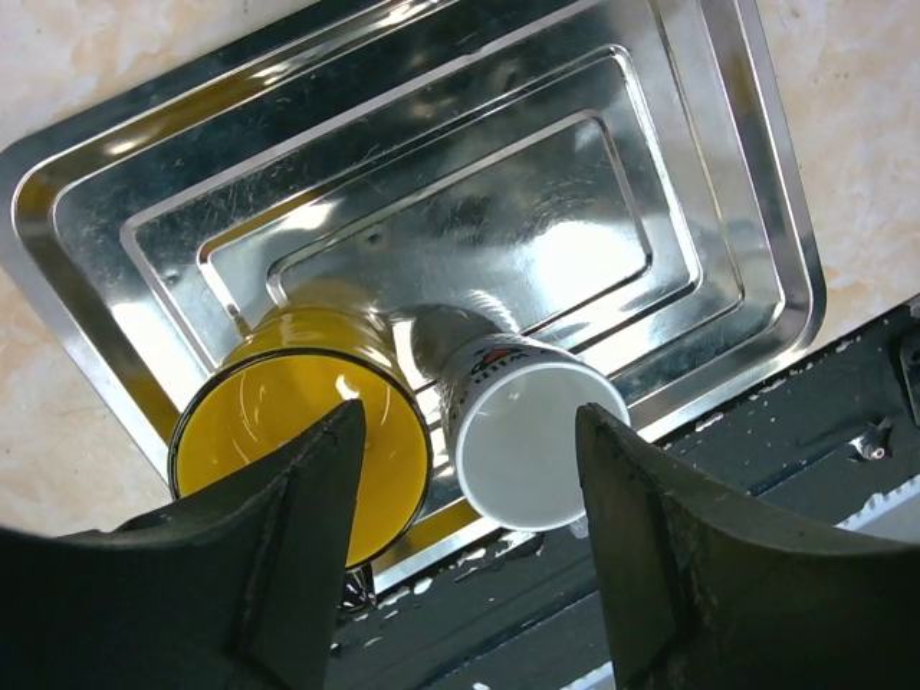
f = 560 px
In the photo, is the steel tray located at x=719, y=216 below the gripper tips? no
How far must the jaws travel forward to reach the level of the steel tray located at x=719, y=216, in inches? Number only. 6.4
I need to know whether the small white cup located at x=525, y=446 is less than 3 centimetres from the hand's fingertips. no
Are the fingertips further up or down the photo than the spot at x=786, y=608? up
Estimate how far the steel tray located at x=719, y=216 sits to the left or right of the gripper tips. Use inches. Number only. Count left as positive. -5.1
